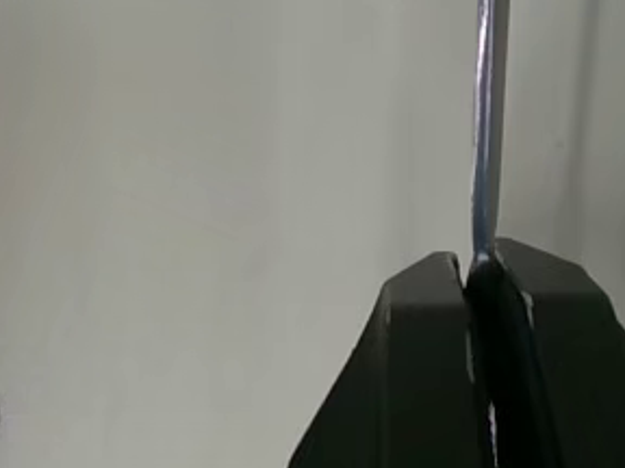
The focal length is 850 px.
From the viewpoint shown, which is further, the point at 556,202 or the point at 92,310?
the point at 92,310

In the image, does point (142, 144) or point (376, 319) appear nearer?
point (376, 319)

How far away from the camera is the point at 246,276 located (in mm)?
146

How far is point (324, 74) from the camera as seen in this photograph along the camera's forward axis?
0.136 m

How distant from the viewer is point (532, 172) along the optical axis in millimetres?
122

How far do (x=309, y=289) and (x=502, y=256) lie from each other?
0.055 metres

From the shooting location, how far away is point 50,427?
0.170m

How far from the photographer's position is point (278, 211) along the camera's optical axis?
0.467 feet

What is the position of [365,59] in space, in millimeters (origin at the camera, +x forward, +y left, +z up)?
(132, -8, 27)

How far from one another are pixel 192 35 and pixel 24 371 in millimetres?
75

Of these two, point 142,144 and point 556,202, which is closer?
point 556,202

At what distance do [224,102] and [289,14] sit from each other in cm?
1.9

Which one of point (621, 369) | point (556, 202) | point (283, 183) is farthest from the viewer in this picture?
point (283, 183)

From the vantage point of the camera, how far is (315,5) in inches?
5.31

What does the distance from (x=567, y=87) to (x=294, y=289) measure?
0.180ft

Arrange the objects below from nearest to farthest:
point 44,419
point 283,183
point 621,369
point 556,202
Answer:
point 621,369 → point 556,202 → point 283,183 → point 44,419

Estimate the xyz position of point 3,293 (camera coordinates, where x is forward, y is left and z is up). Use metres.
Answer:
(0.172, 0.060, -0.011)

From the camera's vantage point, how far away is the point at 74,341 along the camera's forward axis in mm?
165

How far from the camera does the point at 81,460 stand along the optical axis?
0.550ft

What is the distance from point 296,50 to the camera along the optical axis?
137 mm

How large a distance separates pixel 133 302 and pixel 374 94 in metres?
0.060

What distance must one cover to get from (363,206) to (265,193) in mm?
18

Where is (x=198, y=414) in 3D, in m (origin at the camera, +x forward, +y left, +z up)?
(0.154, 0.020, -0.032)
